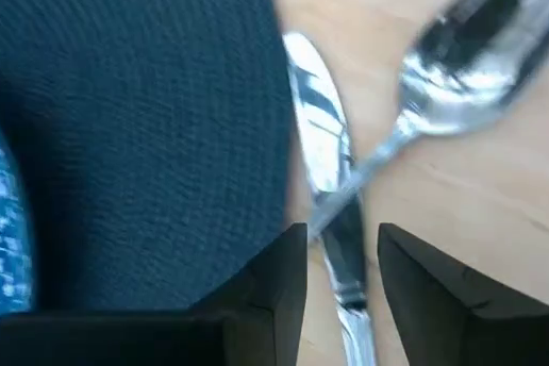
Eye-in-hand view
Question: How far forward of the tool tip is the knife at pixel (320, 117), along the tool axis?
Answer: 1.7 in

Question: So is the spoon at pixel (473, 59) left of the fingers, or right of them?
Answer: right

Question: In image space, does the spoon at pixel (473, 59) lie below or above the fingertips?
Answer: above

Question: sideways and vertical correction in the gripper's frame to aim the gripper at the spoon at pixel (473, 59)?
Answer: right by 1.7 in, then up by 2.1 in

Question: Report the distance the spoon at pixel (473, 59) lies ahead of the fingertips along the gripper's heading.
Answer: 0.9 in

